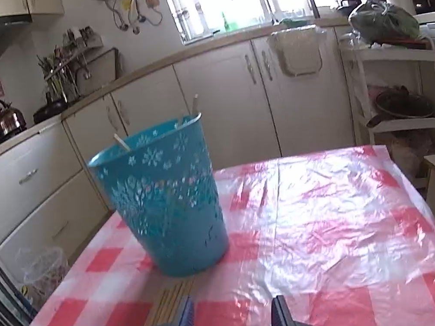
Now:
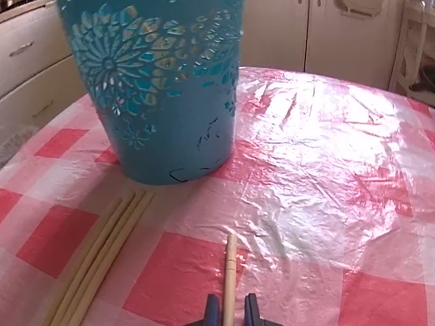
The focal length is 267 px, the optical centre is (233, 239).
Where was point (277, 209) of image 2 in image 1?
[263, 271]
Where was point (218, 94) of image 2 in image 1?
[208, 211]
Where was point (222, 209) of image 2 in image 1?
[230, 280]
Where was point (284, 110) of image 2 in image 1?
[259, 200]
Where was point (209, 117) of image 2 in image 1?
[207, 227]
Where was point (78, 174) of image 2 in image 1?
[128, 280]
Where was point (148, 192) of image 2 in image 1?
[184, 282]
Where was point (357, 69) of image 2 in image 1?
[322, 125]
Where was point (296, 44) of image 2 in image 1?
[264, 122]
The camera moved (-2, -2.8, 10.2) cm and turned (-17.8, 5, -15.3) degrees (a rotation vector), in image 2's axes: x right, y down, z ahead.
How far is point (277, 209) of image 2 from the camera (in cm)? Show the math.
Match in image 1: (263, 271)
Lens distortion: small
Without the rotation = (263, 271) rotated by (17.8, -5, 15.3) degrees = (241, 192)
Shift in x = 241 - 277 = -36 px
Pixels from centre = 241 - 233 = 8 px
Depth = (focal length × move right - pixels from centre × move ahead) / shift = (267 × (-2) - 8 × 10.2) / (-36) = (-534 - 81.6) / (-36) = -615.6 / (-36) = 17.1 cm
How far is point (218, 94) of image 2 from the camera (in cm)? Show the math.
Match in image 1: (208, 211)
Lens distortion: too large to triangulate
Depth by eye ≈ 15.2 cm
